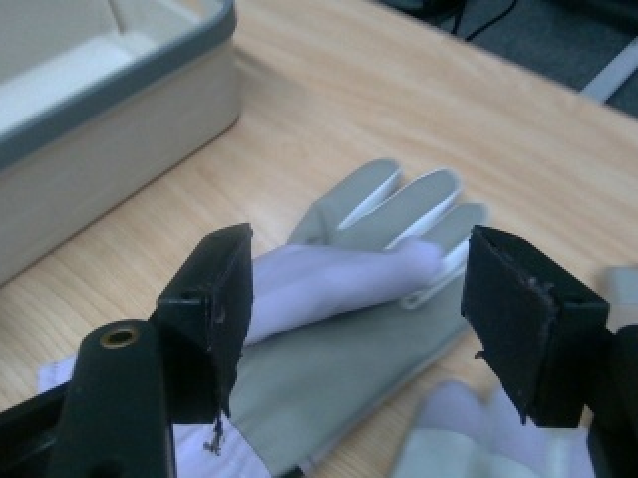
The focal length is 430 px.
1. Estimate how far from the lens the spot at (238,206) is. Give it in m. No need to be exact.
0.29
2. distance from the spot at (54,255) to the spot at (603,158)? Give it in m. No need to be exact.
0.37
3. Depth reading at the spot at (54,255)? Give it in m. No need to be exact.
0.26
